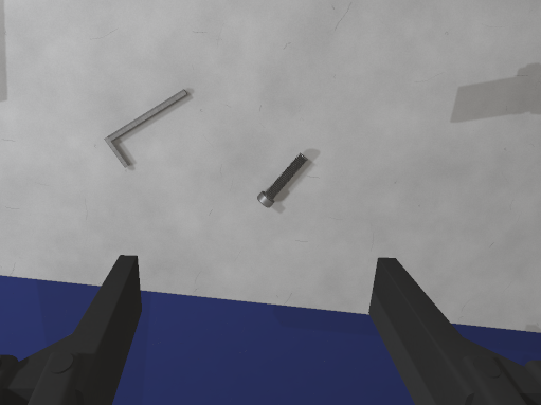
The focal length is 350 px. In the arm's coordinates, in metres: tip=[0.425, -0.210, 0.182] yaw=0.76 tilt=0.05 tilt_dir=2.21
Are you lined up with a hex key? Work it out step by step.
Hex key: pixel (138, 123)
Spot straight below the gripper: (240, 159)
Gap right in the picture ≈ -0.071 m
Gap up in the picture ≈ 0.026 m
Picture right, in the arm's axes = (cos(yaw), sin(yaw)) = (cos(0.76), sin(0.76)) = (0.725, 0.689)
Picture up, in the arm's axes = (-sin(yaw), cos(yaw)) = (-0.689, 0.725)
Move = gap right × picture right + gap up × picture up = -0.071 × (0.725, 0.689) + 0.026 × (-0.689, 0.725) = (-0.069, -0.030) m
Target = tip + move = (0.425, -0.210) + (-0.069, -0.030) = (0.356, -0.240) m
Distance to move = √((-0.069)² + (-0.030)²) = 0.075 m
Lined up (within 0.02 m)? 0.075 ≥ 0.02, so no
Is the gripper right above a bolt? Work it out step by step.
Bolt: pixel (281, 181)
Spot straight below the gripper: (240, 159)
Gap right in the picture ≈ 0.030 m
Gap up in the picture ≈ -0.013 m
Picture right, in the arm's axes = (cos(yaw), sin(yaw)) = (cos(0.76), sin(0.76)) = (0.725, 0.689)
Picture up, in the arm's axes = (-sin(yaw), cos(yaw)) = (-0.689, 0.725)
Move = gap right × picture right + gap up × picture up = 0.030 × (0.725, 0.689) + (-0.013) × (-0.689, 0.725) = (0.031, 0.011) m
Target = tip + move = (0.425, -0.210) + (0.031, 0.011) = (0.456, -0.199) m
Distance to move = √(0.031² + 0.011²) = 0.033 m
Lined up (within 0.02 m)? 0.033 ≥ 0.02, so no
